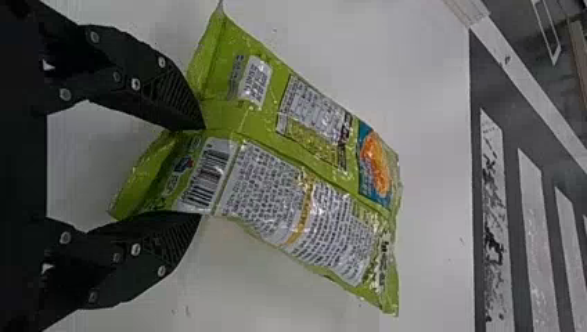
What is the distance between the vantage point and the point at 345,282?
9.09 inches

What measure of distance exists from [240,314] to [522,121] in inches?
149.59

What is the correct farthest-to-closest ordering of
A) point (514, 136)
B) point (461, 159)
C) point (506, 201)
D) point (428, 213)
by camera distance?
point (514, 136) > point (506, 201) > point (461, 159) > point (428, 213)

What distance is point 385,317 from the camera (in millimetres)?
300

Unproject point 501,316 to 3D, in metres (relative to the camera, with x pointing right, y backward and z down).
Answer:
(1.350, -1.976, 1.006)

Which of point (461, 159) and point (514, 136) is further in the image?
point (514, 136)

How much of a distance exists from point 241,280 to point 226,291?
0.044ft

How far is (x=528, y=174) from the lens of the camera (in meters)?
2.876

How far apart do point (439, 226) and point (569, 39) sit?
810.5 cm

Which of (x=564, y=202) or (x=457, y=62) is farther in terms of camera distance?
(x=564, y=202)

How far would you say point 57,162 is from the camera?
0.173 m

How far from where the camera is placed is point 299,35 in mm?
317

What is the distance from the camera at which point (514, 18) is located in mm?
3801

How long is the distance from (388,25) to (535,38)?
5.275 m

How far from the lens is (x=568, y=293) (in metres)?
2.809

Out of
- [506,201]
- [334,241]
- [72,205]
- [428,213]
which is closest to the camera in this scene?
[72,205]

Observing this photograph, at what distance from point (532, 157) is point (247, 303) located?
3.735m

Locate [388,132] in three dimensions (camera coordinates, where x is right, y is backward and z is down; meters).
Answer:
(0.112, -0.373, -0.041)

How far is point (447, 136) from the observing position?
1.517 ft

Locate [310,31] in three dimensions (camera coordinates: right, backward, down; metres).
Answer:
(0.014, -0.328, -0.147)

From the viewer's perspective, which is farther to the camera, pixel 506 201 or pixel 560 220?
pixel 560 220

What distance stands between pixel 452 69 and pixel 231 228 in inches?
19.25

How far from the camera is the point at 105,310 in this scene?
0.562ft
